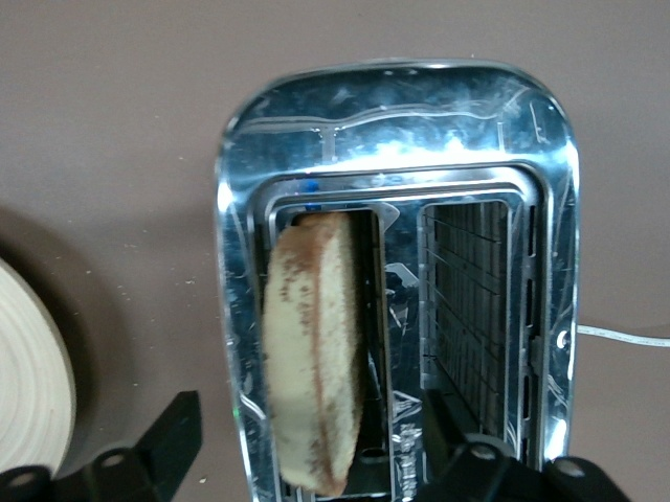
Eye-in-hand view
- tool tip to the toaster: 11.1 cm
